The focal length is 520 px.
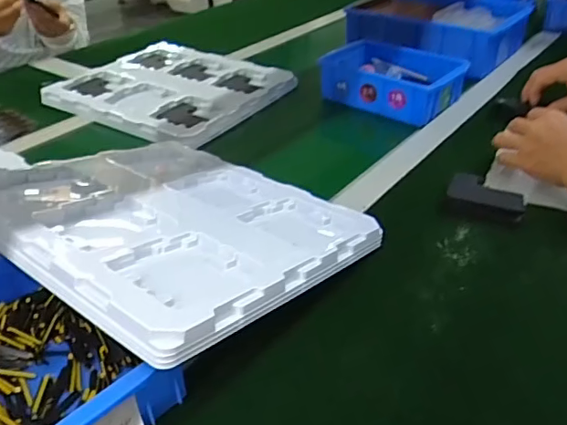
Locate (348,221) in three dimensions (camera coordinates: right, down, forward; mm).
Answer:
(67, 9, 534)

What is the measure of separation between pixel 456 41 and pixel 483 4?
142mm

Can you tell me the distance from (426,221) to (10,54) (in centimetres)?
105.9

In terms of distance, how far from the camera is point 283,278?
402 millimetres

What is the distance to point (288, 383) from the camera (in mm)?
393

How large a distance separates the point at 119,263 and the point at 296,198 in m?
0.23

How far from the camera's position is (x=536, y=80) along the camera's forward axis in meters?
0.78

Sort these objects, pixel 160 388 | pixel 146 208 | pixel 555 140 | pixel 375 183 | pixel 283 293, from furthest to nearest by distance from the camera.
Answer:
pixel 375 183 > pixel 555 140 > pixel 146 208 > pixel 283 293 > pixel 160 388

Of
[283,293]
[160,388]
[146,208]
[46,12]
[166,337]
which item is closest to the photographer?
[166,337]

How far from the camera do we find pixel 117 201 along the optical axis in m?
0.50

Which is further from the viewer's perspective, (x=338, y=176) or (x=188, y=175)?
(x=338, y=176)

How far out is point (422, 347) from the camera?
413 millimetres

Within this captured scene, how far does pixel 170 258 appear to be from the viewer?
1.397 feet

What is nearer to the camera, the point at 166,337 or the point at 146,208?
the point at 166,337

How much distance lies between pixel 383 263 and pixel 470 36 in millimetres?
606

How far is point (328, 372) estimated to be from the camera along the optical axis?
0.41 metres

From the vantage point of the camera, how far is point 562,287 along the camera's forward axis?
471 millimetres

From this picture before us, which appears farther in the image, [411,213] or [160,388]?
[411,213]

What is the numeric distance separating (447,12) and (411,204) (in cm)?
60.4

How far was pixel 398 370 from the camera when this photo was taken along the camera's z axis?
398 millimetres

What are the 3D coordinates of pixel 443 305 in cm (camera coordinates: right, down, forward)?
(14.2, 8.3, 46.1)

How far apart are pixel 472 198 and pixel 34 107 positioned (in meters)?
0.70

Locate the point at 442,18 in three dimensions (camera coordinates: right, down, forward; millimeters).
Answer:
(306, -374, 1001)
